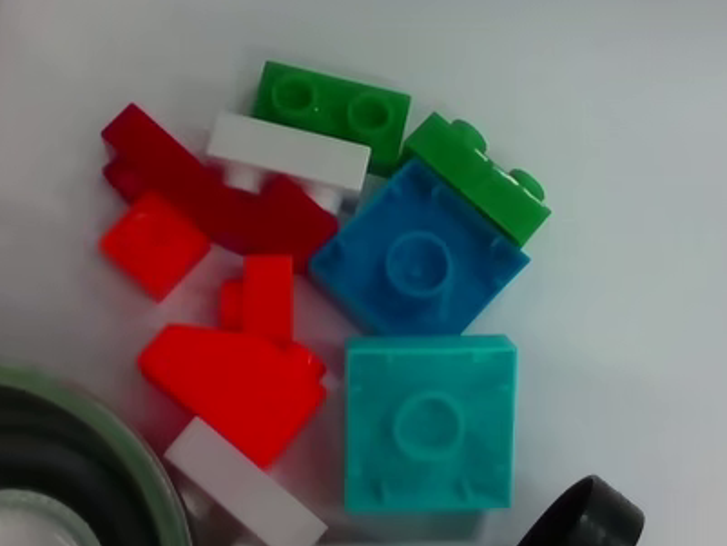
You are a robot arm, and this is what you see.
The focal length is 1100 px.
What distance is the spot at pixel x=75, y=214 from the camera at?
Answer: It's about 22.5 centimetres away.
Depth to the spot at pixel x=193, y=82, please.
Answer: Somewhere near 23.4 centimetres.
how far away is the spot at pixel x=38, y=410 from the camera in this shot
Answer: It's roughly 18.5 centimetres from the lens.
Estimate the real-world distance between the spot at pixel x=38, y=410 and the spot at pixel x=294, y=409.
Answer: Straight line: 4.7 centimetres.
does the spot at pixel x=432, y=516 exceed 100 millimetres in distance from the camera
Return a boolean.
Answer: True
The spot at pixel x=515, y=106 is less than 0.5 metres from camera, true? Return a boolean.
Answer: True
